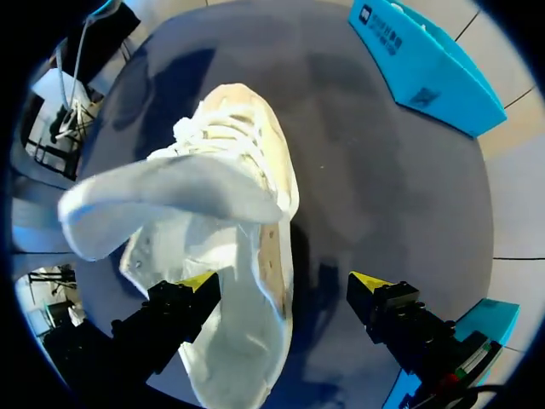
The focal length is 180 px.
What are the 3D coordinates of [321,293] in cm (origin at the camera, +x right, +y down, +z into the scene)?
(4.0, 9.2, 17.8)

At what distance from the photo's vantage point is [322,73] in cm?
21.6

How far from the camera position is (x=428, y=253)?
18.8 centimetres

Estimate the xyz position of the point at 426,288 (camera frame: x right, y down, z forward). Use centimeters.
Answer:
(20.6, 11.5, 18.1)

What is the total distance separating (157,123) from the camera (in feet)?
0.639

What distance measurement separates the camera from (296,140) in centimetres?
19.8

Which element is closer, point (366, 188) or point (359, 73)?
point (366, 188)

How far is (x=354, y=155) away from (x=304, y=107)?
8.9 cm

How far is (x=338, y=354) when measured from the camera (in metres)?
0.166

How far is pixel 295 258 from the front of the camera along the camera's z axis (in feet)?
0.596

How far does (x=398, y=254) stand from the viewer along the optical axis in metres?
0.187

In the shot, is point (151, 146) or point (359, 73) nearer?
point (151, 146)

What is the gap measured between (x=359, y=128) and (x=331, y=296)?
0.212 metres

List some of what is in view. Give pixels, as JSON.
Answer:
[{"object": "tongue", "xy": [162, 200]}]

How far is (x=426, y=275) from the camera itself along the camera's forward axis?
0.184 metres

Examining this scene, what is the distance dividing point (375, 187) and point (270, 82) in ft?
0.666

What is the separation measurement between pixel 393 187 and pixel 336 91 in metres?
0.158
